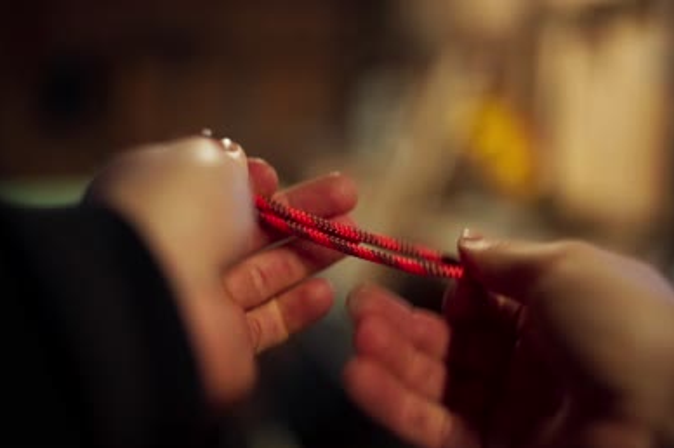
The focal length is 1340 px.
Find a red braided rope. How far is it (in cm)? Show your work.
Location: (356, 240)
Edge pixels: (257, 209), (461, 273)
Span in the image = sqrt((461 - 257)^2 + (273 - 209)^2) = 214 px
True span: about 9.0 cm
Depth = focal length * true span / span in the image = 1340 * 9.0 / 214 = 56.4 cm
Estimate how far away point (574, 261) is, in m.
0.559
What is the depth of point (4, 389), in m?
0.465
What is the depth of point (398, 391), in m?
0.622
